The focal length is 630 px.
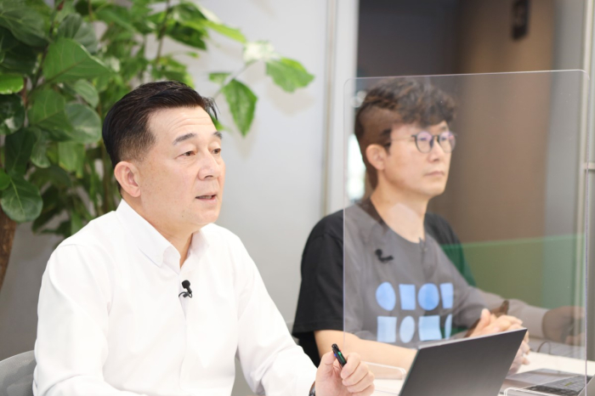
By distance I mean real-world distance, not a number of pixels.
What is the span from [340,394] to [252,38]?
96.4 inches

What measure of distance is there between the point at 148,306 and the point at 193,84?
6.51 ft

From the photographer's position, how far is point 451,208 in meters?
1.77

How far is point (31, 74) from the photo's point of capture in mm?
2086

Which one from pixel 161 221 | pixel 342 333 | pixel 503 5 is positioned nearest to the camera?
pixel 161 221

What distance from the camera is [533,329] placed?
1.59m

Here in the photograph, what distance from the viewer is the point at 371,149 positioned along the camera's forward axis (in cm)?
180

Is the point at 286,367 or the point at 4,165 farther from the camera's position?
the point at 4,165

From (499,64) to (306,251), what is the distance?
149cm

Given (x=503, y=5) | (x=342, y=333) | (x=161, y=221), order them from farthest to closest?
(x=503, y=5), (x=342, y=333), (x=161, y=221)

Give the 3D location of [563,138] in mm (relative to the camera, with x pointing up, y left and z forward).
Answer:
(150, -677, 1596)

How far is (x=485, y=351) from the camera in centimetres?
111

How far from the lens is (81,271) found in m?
1.33

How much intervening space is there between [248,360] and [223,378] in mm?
101

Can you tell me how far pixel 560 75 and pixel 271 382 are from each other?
1.03m

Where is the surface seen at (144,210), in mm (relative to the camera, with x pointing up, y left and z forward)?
(-29, 366, 1498)

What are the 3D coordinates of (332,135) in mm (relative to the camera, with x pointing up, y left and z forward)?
(338, -191, 3395)

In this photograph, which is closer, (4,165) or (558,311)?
(558,311)

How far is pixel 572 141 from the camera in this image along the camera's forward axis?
62.9 inches

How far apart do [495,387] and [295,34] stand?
8.31 feet

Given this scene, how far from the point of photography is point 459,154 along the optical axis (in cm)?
171

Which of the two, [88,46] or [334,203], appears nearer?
[88,46]

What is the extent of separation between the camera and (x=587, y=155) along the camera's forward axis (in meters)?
1.49
